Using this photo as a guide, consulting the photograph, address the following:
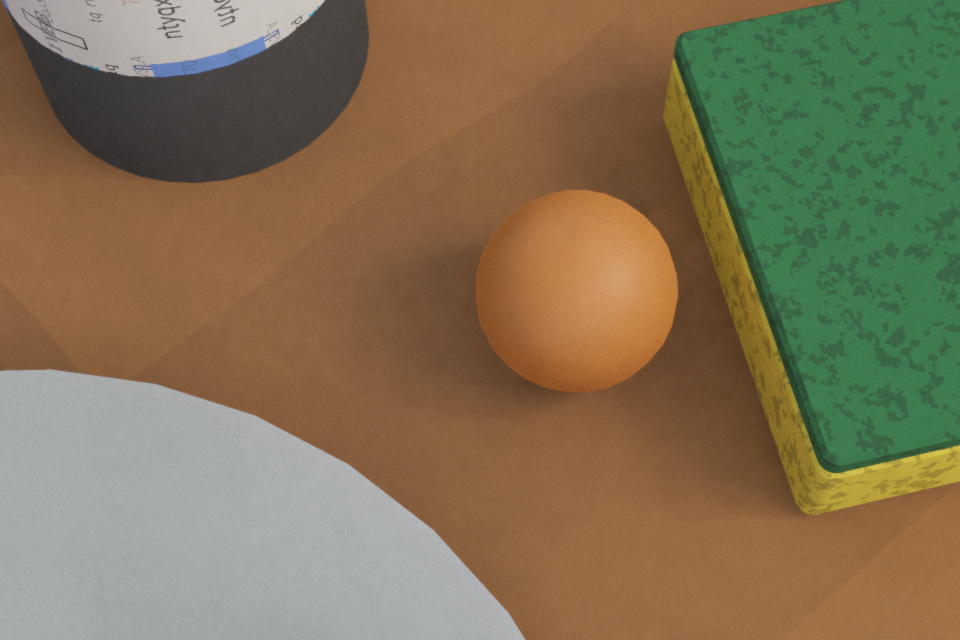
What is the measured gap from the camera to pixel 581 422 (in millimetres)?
314

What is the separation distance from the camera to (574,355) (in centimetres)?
29.0

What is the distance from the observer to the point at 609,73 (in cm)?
35.2

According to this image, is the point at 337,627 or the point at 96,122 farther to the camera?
the point at 96,122

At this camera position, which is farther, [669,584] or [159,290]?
[159,290]

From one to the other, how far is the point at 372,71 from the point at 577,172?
54 millimetres

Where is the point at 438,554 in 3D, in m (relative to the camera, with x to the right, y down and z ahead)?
(-0.008, 0.043, 0.286)

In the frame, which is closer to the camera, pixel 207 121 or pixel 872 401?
pixel 872 401

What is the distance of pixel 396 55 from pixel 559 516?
117 mm

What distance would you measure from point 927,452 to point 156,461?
0.14 metres

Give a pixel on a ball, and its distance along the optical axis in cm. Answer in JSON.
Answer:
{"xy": [576, 291], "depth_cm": 28.5}

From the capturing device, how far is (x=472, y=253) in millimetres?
332

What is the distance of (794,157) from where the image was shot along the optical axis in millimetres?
307

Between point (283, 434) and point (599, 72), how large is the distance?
0.381 ft

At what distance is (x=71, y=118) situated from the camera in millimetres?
334

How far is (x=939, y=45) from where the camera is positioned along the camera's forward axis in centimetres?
31.9

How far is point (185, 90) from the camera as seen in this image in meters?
0.31

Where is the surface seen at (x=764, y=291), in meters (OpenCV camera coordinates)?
(0.054, -0.005, 0.295)
